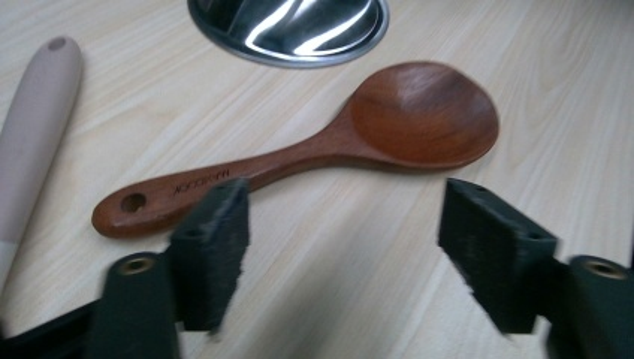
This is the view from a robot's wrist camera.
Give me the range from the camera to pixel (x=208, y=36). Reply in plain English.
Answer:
The distance between the camera and pixel (x=208, y=36) comes out to 21.2 centimeters.
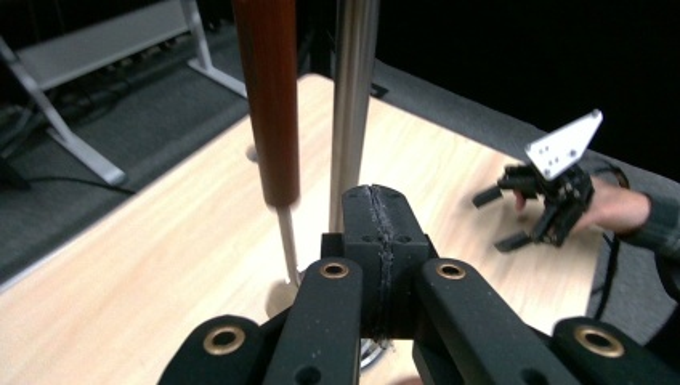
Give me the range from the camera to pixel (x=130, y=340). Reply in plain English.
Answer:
The distance between the camera and pixel (x=130, y=340) comes out to 38.8 centimeters.
